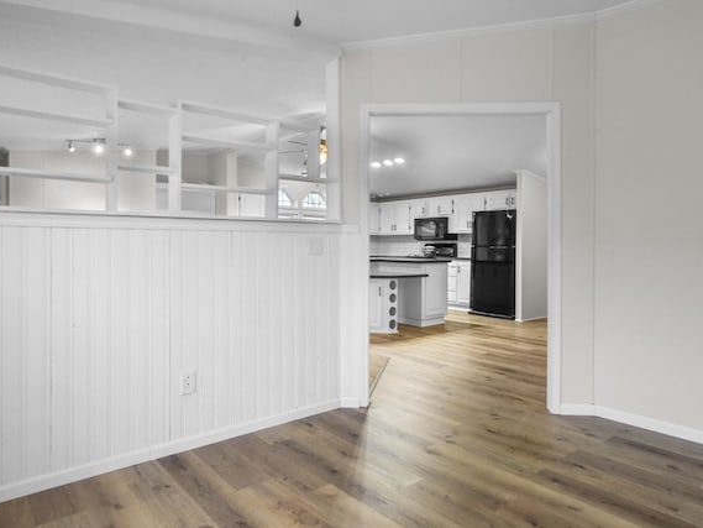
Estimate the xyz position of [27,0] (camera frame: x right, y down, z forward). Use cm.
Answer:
(-162, -132, 243)

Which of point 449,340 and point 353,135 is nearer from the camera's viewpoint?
point 353,135

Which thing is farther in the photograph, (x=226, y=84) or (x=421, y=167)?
(x=421, y=167)

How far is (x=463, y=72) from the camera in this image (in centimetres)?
316

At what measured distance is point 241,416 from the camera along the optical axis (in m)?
2.83

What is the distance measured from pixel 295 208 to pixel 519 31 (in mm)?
6269

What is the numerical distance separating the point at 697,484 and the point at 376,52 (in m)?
3.05

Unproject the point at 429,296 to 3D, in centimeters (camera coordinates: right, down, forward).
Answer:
(114, 47, 689)

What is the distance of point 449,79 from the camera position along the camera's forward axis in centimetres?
318

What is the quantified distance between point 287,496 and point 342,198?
6.23ft

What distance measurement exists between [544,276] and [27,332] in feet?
24.2

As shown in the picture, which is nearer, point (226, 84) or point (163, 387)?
point (163, 387)

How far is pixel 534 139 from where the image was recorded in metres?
5.61

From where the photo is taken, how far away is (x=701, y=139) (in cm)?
262

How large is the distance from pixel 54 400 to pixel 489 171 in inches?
260

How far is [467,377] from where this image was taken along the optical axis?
13.3ft

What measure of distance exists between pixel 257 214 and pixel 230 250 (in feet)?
16.7

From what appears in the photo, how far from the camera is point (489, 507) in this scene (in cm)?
197

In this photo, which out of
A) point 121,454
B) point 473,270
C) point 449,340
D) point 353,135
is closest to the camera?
point 121,454

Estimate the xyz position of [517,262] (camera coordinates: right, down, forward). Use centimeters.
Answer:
(268, -2, 756)

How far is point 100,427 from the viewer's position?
2.37 m

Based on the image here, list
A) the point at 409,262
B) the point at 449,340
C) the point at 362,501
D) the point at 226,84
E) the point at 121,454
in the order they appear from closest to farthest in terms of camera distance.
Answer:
the point at 362,501 < the point at 121,454 < the point at 226,84 < the point at 449,340 < the point at 409,262

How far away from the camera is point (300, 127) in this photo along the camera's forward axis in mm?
3134
